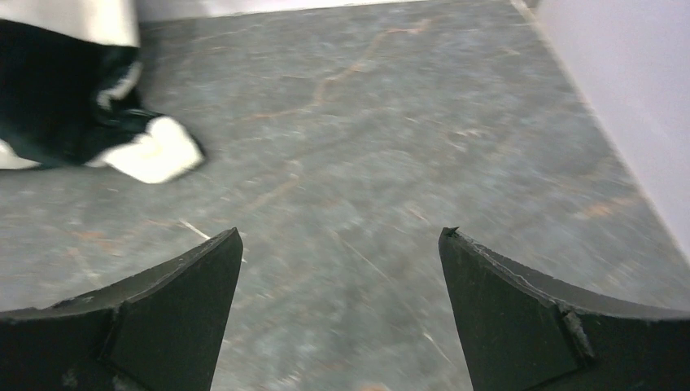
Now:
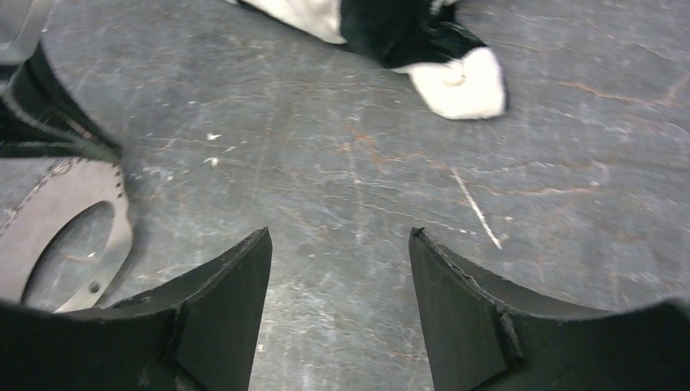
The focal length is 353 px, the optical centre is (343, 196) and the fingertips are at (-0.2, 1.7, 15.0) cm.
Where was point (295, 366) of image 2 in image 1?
out of view
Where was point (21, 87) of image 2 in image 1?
out of view
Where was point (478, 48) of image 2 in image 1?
[156, 118]
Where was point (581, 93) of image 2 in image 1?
[259, 120]
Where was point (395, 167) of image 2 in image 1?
[128, 244]
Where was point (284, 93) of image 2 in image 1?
out of view
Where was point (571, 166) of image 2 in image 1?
[272, 172]
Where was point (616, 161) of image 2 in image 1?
[302, 154]
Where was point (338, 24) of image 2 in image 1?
[8, 147]
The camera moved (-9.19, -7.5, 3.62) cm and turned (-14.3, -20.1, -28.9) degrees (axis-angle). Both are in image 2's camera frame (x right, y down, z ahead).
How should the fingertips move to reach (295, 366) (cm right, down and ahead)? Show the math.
In image 1: out of view, so can't triangulate
Depth by eye ≈ 24.5 cm
Right of the camera = (x - centre x) · depth / focal length = (295 - 343) · 24.5 / 353 = -3.3 cm
Down from the camera = (y - centre y) · depth / focal length = (366 - 196) · 24.5 / 353 = 11.8 cm
Offset = (right, down, depth) - fingertips = (-3.3, 11.8, 24.5) - (-0.2, 1.7, 15.0) = (-3.1, 10.1, 9.5) cm
Would the fingertips close on that exact spot? no
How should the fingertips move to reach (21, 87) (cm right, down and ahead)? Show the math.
In image 1: out of view, so can't triangulate
Depth by eye ≈ 19.6 cm
Right of the camera ≈ -18.1 cm
Down from the camera ≈ -6.1 cm
Offset = (right, down, depth) - fingertips = (-18.1, -6.1, 19.6) - (-0.2, 1.7, 15.0) = (-17.9, -7.8, 4.6) cm
Would the fingertips close on that exact spot? no
